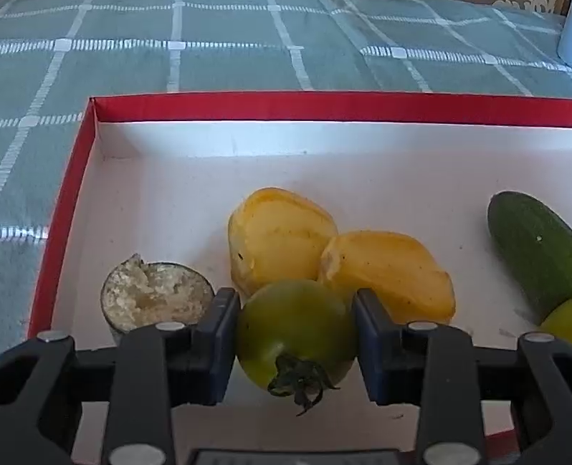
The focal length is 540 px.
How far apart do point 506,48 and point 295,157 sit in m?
0.312

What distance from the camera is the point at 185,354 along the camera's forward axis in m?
0.104

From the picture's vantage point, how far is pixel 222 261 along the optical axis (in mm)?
216

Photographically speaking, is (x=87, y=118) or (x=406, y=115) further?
(x=406, y=115)

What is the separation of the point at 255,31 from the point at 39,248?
0.931 ft

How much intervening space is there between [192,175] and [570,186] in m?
0.212

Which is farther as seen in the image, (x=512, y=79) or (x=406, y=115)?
(x=512, y=79)

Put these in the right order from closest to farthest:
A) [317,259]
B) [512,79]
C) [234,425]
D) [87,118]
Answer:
[234,425] < [317,259] < [87,118] < [512,79]

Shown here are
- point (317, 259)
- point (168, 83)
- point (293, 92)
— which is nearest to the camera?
point (317, 259)

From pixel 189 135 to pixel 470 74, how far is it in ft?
0.820

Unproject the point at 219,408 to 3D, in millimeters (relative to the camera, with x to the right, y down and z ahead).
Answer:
(-22, 58, 168)

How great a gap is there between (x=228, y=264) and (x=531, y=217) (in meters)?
0.131

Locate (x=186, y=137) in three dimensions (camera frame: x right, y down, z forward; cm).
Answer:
(-5.0, -4.7, 26.5)

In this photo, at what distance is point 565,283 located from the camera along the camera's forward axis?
0.627 ft

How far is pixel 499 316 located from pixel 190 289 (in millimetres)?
126

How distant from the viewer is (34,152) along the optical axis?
26.6cm

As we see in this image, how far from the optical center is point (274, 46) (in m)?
0.398

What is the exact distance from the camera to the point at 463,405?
7.5 cm

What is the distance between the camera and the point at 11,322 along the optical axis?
0.182 metres

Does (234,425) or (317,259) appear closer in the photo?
(234,425)

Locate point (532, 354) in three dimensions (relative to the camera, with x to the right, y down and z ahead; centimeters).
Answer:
(4.4, 2.3, 8.8)

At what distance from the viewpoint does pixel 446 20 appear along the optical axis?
0.517m

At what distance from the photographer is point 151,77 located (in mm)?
343
